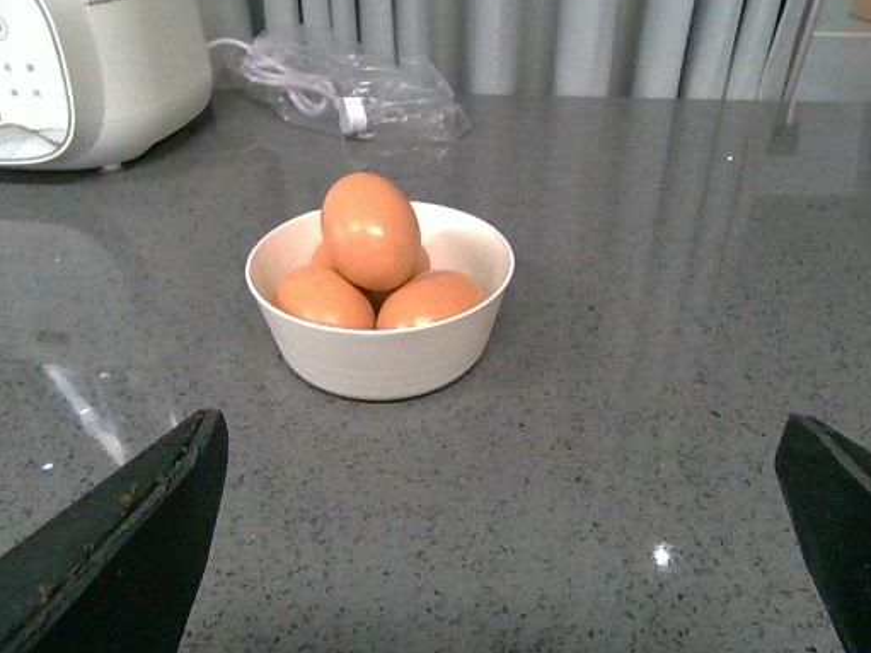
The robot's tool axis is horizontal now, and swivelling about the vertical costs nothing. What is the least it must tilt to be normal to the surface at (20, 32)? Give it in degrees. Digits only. 1
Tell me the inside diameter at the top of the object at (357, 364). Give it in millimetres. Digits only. 112
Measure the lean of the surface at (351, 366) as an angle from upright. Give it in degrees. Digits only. 15
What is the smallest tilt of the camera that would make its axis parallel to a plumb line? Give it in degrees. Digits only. 55
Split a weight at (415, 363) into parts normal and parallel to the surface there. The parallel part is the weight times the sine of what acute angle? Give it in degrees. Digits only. 74
